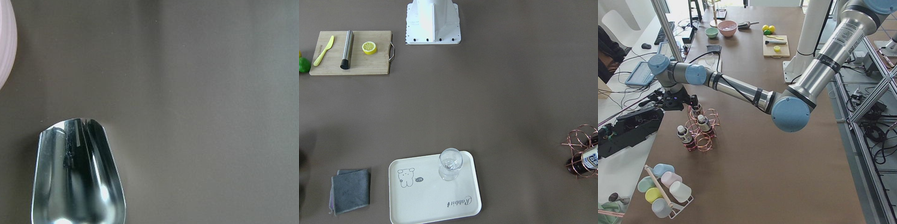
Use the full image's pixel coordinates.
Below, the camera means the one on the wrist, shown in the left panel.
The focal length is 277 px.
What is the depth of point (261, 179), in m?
0.318
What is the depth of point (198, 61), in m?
0.312
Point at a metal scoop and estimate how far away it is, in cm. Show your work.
Location: (77, 190)
Opposite edges: (32, 192), (124, 199)
Apparent span = √((124 - 32)² + (199 - 192)²) = 92 px
True span ≈ 9.6 cm
Depth = focal length × true span / apparent span = 277 × 9.6 / 92 = 28.9 cm
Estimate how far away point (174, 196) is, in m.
0.320
